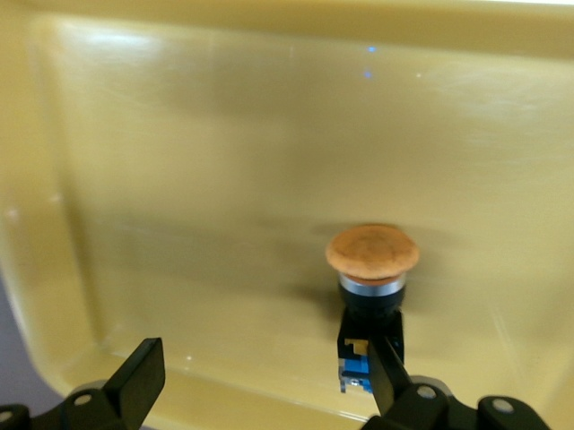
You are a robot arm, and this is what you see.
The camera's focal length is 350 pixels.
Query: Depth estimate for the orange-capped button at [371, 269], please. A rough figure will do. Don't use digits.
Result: five inches
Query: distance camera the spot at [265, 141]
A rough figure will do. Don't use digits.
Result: six inches
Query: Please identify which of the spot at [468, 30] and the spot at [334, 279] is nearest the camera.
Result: the spot at [468, 30]
